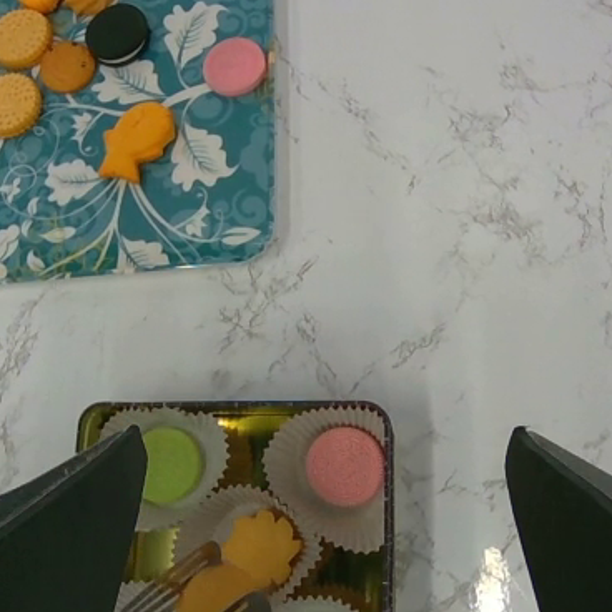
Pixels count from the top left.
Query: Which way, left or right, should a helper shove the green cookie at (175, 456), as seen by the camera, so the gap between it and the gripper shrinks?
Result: right
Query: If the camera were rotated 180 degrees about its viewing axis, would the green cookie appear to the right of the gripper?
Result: yes
